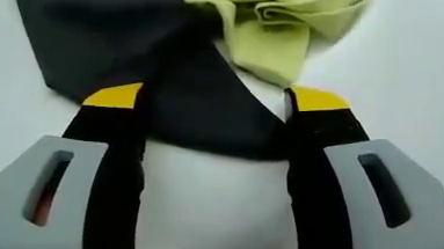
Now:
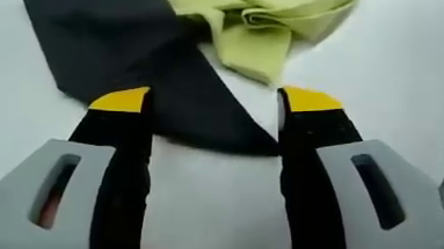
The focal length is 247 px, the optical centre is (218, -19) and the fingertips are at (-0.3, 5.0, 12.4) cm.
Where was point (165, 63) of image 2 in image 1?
[170, 60]
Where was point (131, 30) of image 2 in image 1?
[130, 24]
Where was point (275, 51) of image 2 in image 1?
[293, 50]
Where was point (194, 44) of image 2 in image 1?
[205, 40]
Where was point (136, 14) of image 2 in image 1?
[136, 3]
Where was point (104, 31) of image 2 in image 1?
[100, 24]
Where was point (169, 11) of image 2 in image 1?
[175, 1]
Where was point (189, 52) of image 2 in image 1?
[197, 48]
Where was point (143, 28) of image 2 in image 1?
[143, 21]
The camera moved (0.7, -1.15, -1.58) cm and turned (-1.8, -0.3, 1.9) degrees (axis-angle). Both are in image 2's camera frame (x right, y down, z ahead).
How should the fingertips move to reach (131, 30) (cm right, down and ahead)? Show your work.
Same point in image 1: (130, 24)
Lens distortion: too large to triangulate
Estimated depth ≈ 15.9 cm
Right of the camera ≈ -6.0 cm
Down from the camera ≈ 3.4 cm
From the fingertips = (right, down, depth) - fingertips = (-6.0, 3.4, 15.9) - (-0.3, 5.0, 12.4) = (-5.7, -1.6, 3.5) cm
Would the fingertips close on that exact spot? no
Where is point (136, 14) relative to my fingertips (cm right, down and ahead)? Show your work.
Same point in image 1: (136, 3)
Lens distortion: small
Without the rotation = (136, 3) rotated by (1.8, 0.3, -1.9) degrees = (138, -2)
Shift in y = -2 - 14 = -16 px
Pixels from centre = -2 - (-19) = 17 px
Depth = (focal length * move down - pixels from centre * move ahead) / shift = (247 * (-1.15) - 17 * (-1.58)) / (-16) = (-284.05 - (-26.86)) / (-16) = -257.19 / (-16) = 16.1 cm
Right of the camera ≈ -5.6 cm
Down from the camera ≈ 2.3 cm
From the fingertips = (right, down, depth) - fingertips = (-5.6, 2.3, 16.1) - (-0.3, 5.0, 12.4) = (-5.3, -2.7, 3.7) cm
Would the fingertips close on that exact spot? no
